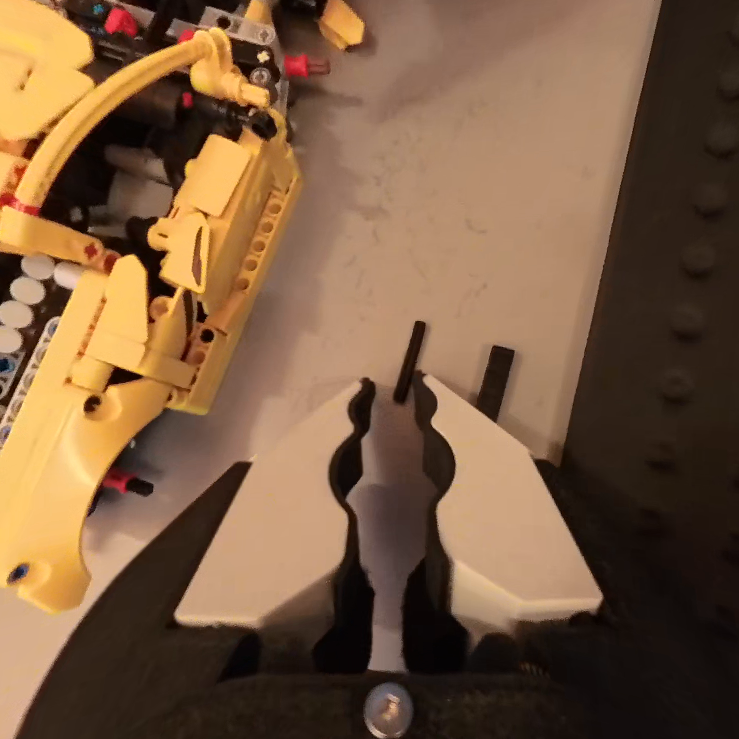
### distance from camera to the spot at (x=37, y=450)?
I'd estimate 0.12 m.

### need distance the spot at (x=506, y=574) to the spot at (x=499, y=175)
I get 0.16 m.

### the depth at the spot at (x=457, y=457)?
I'd say 0.09 m.

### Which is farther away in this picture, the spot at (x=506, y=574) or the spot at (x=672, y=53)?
The spot at (x=672, y=53) is the more distant one.

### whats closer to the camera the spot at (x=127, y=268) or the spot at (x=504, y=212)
That's the spot at (x=127, y=268).

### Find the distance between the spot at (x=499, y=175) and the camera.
It's 0.17 m away.

